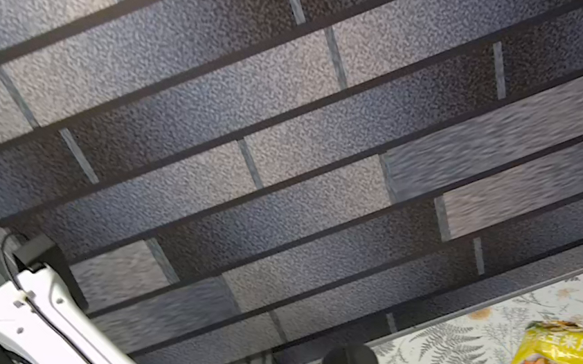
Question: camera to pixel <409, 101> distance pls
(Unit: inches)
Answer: 25.1in

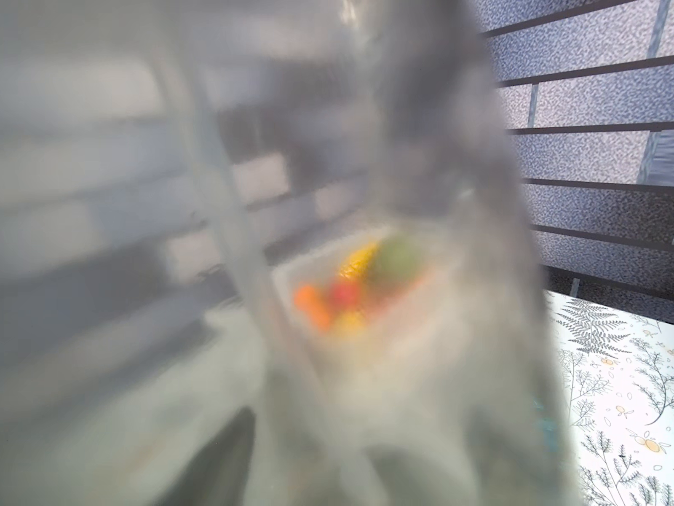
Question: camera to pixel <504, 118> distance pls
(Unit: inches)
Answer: 21.8in

